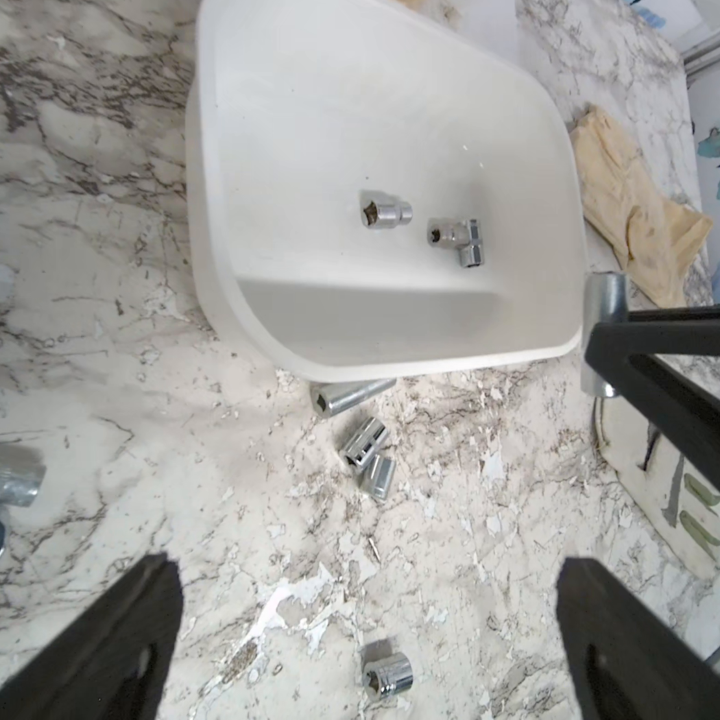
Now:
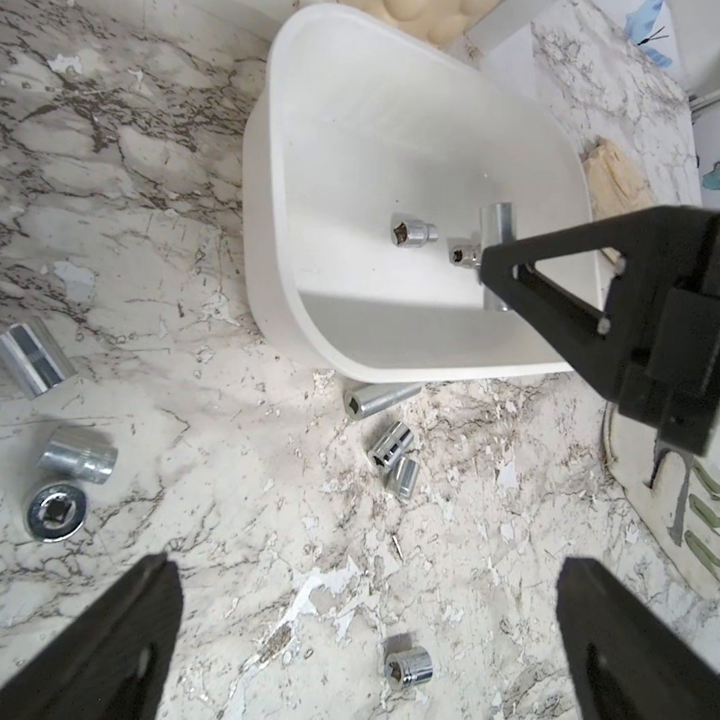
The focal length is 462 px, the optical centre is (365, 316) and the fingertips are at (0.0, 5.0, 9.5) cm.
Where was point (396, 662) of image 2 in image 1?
[374, 672]
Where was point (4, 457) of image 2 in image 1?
out of view
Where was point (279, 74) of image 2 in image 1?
[213, 35]
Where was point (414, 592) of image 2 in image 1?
[393, 595]
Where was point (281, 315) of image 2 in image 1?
[225, 311]
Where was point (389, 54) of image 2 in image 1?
[350, 13]
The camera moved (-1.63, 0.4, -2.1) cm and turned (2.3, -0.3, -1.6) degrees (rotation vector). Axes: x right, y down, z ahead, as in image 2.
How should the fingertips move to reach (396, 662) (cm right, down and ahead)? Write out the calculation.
Match in image 1: (374, 672)
Lens distortion: small
Without the rotation = (374, 672) rotated by (-2.3, 0.3, 1.6) degrees = (366, 703)
Shift in y = 703 - 662 = 41 px
Pixels from centre = 703 - 316 = 387 px
Depth = (focal length × move down - pixels from centre × move ahead) / shift = (462 × 0.4 - 387 × (-2.1)) / 41 = (184.8 - (-812.7)) / 41 = 997.5 / 41 = 24.3 cm
Right of the camera ≈ 1.6 cm
Down from the camera ≈ 17.1 cm
From the fingertips = (right, down, depth) - fingertips = (1.6, 17.1, 24.3) - (0.0, 5.0, 9.5) = (1.6, 12.1, 14.8) cm
Would the fingertips close on that exact spot? no
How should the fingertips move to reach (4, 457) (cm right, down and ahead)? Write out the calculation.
Match in image 1: out of view, so can't triangulate
Depth by eye ≈ 17.2 cm
Right of the camera ≈ -13.5 cm
Down from the camera ≈ 4.9 cm
From the fingertips = (right, down, depth) - fingertips = (-13.5, 4.9, 17.2) - (0.0, 5.0, 9.5) = (-13.5, -0.1, 7.7) cm
Would the fingertips close on that exact spot? no
